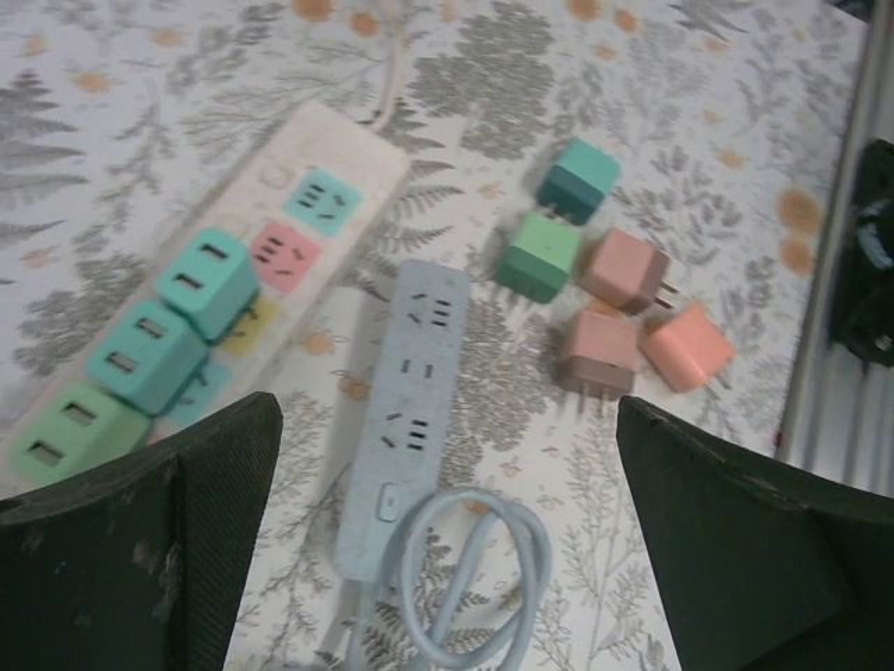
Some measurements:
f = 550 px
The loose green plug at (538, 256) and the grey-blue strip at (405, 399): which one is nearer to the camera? The grey-blue strip.
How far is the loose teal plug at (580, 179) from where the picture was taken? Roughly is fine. 0.36 meters.
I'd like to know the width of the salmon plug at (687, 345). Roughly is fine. 0.04 meters.
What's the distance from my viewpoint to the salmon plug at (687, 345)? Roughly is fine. 0.33 meters.
